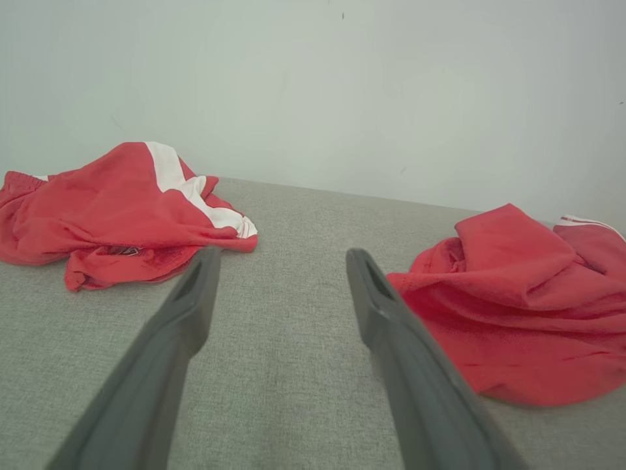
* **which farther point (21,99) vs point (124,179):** point (21,99)
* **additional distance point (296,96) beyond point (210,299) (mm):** 497
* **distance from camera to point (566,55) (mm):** 599
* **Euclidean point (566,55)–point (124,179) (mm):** 754
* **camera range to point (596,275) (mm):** 280
